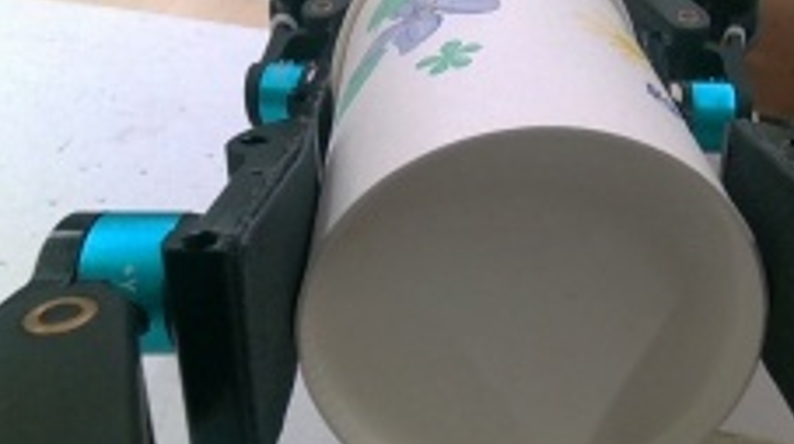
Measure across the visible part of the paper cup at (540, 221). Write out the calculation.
Actual size ≈ 4.7 cm
Edges: (323, 190), (753, 252)
Size in the image = √((753 − 323)² + (252 − 190)²) = 434 px
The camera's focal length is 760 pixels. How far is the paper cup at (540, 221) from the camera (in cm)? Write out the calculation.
Depth = focal length × actual size / size in the image = 760 × 4.7 / 434 = 8.2 cm
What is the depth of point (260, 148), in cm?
9.6
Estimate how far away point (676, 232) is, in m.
0.08
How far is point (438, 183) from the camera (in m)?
0.08
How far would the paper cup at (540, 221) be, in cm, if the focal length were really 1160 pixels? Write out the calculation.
Depth = focal length × actual size / size in the image = 1160 × 4.7 / 434 = 12.6 cm
